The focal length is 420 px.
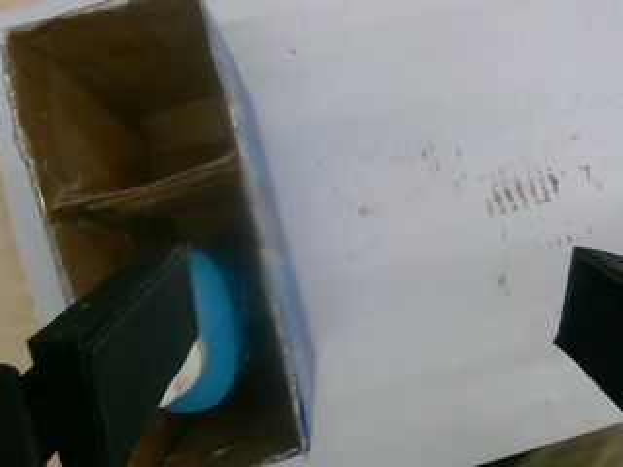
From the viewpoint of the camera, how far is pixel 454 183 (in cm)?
38.0

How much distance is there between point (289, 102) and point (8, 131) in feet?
0.82

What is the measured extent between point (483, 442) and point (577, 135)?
0.985ft

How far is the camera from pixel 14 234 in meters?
0.39

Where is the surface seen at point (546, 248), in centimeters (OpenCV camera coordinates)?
(21.9, 1.4, 38.0)

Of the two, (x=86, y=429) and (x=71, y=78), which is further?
(x=71, y=78)

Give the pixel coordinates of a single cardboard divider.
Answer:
(152, 181)

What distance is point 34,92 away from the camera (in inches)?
9.02

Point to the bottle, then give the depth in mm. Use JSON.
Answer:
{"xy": [213, 331], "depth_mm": 214}

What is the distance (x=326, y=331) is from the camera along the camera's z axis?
15.09 inches

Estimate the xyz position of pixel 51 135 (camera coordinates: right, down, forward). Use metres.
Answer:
(-0.139, -0.053, 0.234)

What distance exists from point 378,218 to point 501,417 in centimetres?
21.9

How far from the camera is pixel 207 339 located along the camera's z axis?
0.686 ft

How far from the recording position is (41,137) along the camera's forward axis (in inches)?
8.92

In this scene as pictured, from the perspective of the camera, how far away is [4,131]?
388 millimetres

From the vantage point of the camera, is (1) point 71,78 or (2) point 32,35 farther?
(1) point 71,78

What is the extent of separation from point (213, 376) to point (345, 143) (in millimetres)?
240

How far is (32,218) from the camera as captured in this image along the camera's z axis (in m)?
0.39
